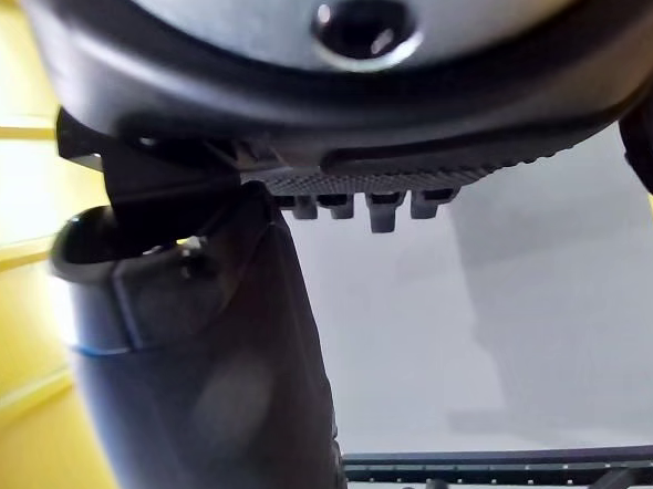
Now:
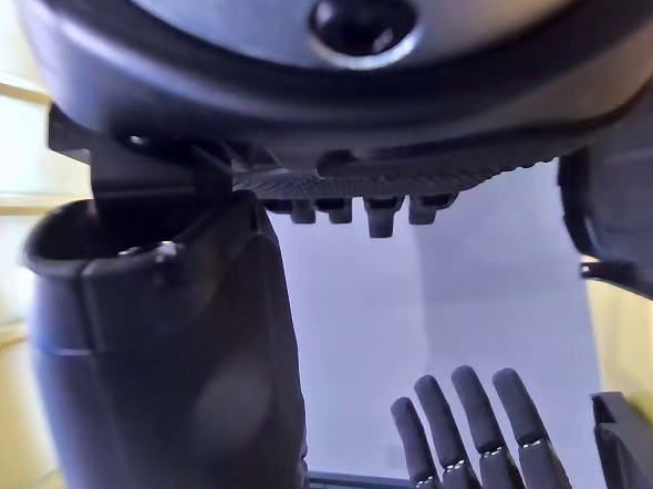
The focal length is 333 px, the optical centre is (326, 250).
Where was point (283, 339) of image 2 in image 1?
on the gripper
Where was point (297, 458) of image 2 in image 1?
on the gripper
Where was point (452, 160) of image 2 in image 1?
on the gripper
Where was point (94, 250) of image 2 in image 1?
on the gripper
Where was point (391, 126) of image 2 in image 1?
on the gripper
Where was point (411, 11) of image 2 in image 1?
on the gripper
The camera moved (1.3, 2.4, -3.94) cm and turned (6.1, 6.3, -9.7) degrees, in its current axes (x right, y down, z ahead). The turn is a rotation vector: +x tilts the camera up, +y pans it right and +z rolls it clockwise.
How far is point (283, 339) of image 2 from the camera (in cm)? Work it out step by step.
Match in image 1: it moves with the camera, so can't triangulate
Estimated depth ≈ 8.0 cm
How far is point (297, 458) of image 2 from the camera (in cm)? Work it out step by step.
Match in image 1: it moves with the camera, so can't triangulate
Estimated depth ≈ 8.1 cm
